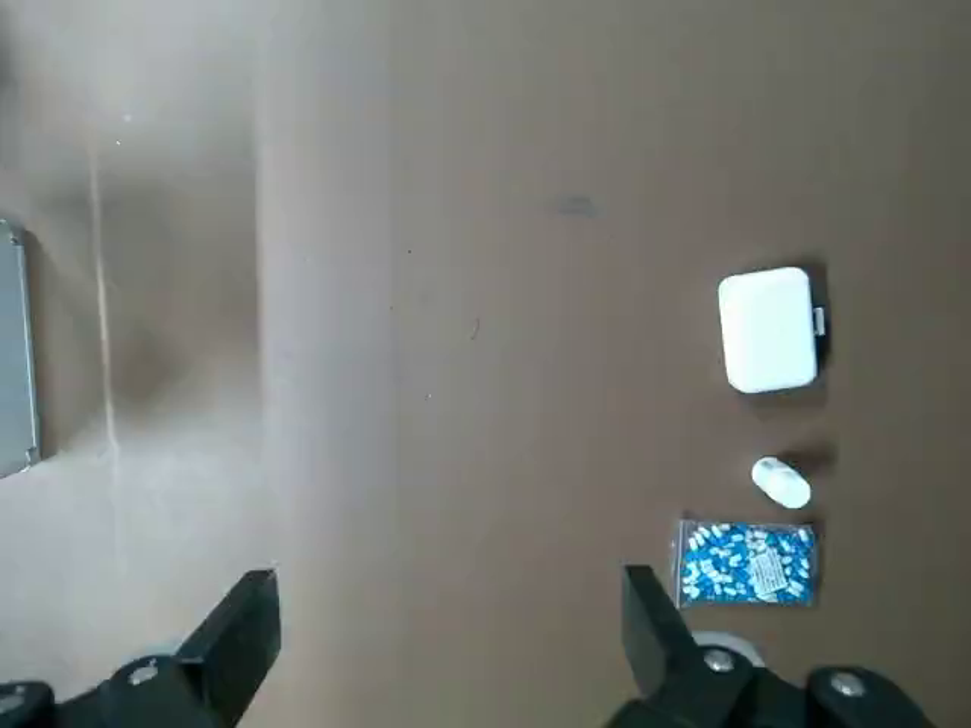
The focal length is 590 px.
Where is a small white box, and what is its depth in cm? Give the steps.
Location: (766, 304)
Edge pixels: (763, 270), (776, 389)
Apparent span = sqrt((776 - 763)^2 + (389 - 270)^2) = 120 px
Actual span: about 10.7 cm
Depth = focal length * actual span / apparent span = 590 * 10.7 / 120 = 52.6 cm
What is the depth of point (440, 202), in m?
0.552
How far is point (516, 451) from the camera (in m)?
0.582
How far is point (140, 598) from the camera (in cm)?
62.5
